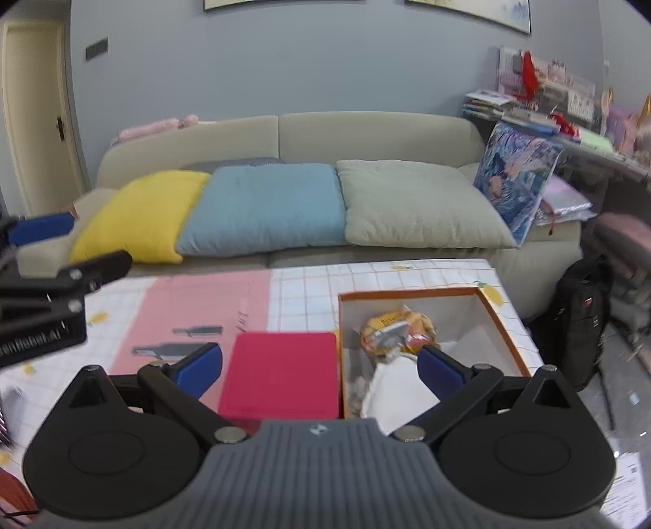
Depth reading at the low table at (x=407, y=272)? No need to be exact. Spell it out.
sixty-three centimetres
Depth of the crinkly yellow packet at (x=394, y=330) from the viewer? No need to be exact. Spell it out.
thirty-eight centimetres
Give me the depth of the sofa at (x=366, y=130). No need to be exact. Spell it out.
one hundred twenty-two centimetres
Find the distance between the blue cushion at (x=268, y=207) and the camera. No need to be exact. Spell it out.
seventy-one centimetres
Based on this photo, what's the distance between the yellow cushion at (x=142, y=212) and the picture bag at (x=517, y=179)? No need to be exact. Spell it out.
one hundred seven centimetres
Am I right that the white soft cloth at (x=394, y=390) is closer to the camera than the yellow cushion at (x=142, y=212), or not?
yes
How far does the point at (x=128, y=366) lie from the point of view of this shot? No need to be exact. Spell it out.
forty-four centimetres
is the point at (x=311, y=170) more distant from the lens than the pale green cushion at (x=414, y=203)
yes
